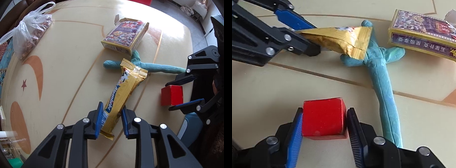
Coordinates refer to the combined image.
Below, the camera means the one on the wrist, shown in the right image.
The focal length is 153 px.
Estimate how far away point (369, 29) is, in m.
0.145
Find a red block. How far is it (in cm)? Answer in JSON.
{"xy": [322, 117], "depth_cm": 10.6}
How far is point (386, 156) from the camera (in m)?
0.064
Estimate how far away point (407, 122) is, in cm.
11.6
